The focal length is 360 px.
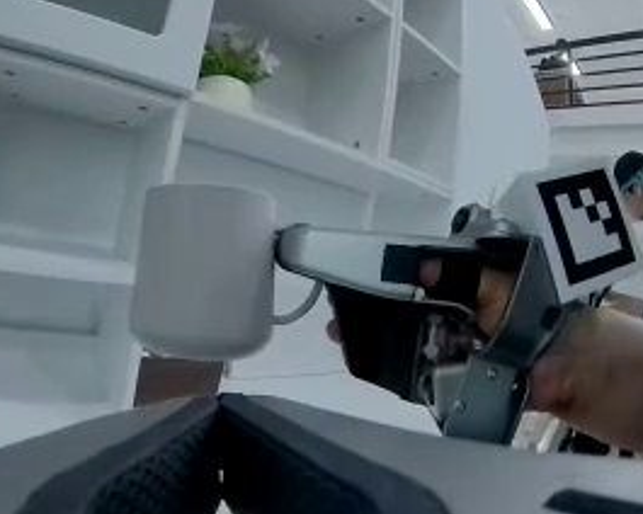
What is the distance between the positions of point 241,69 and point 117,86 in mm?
277

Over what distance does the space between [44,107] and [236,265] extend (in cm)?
55.0

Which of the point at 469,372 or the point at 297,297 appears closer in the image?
the point at 469,372

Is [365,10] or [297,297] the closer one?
[365,10]

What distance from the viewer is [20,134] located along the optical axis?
450mm

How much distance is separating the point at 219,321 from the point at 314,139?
469 millimetres

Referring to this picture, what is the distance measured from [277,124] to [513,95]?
5.599 ft

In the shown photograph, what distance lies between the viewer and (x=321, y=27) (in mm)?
744

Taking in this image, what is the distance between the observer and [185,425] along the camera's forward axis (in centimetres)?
8.8

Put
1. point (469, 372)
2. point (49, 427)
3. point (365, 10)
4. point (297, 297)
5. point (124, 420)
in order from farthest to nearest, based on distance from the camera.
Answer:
1. point (297, 297)
2. point (365, 10)
3. point (49, 427)
4. point (469, 372)
5. point (124, 420)

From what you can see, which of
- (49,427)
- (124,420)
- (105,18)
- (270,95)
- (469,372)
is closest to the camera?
(124,420)

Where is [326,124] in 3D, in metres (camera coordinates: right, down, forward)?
(0.020, -0.295, 0.804)

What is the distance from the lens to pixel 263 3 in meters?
0.655

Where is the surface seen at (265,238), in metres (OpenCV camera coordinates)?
(-0.031, -0.010, 0.207)

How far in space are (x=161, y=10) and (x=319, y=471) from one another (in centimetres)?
50.3

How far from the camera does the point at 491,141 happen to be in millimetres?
1558

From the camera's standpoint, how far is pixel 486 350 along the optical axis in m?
0.178

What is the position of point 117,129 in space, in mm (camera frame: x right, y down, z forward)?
(-363, -232, 565)

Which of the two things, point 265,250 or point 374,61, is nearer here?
point 265,250

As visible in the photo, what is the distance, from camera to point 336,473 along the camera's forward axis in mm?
74

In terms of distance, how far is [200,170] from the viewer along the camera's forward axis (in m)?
0.712

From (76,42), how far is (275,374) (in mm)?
816

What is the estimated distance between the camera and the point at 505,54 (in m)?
1.677
